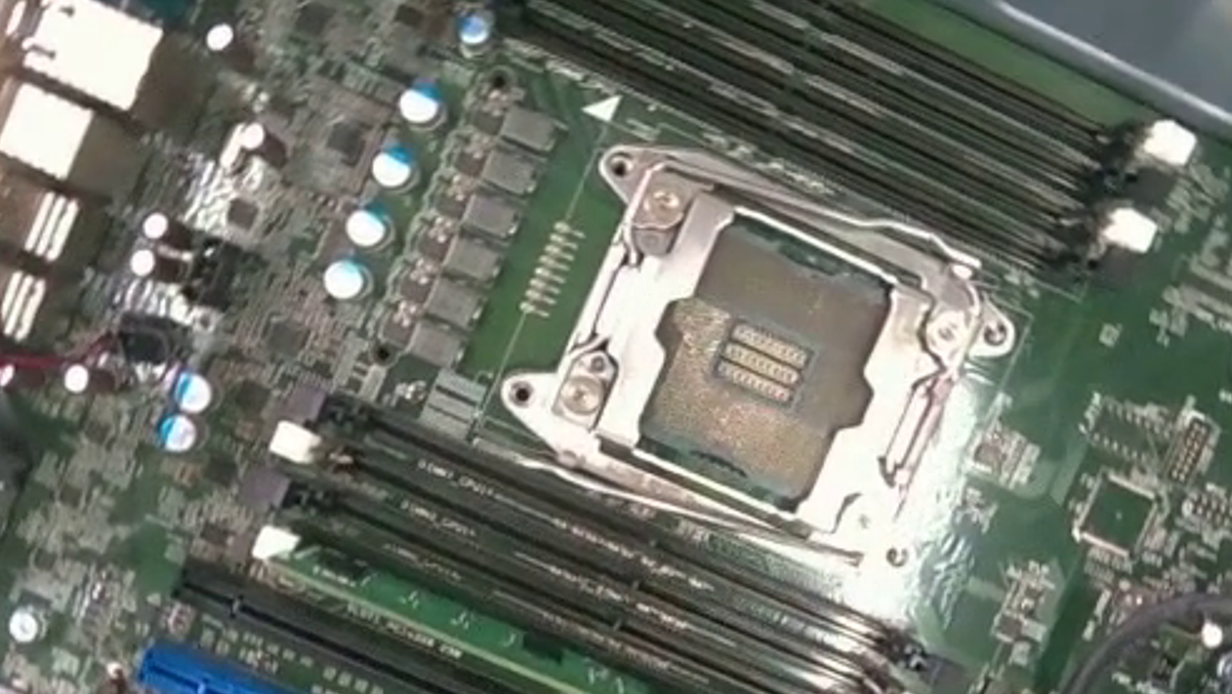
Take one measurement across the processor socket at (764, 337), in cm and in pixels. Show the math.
Actual span ≈ 7.6 cm
Edges: (704, 513), (812, 200)
Span in pixels = sqrt((812 - 704)^2 + (513 - 200)^2) = 331 px
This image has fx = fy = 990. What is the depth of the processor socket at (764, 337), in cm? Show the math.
Depth = focal length * actual span / span in pixels = 990 * 7.6 / 331 = 22.7 cm
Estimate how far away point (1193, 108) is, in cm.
22.6
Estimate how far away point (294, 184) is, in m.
0.224
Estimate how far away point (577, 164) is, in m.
0.226
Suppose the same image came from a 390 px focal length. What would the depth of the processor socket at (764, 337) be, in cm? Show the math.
Depth = focal length * actual span / span in pixels = 390 * 7.6 / 331 = 9.0 cm
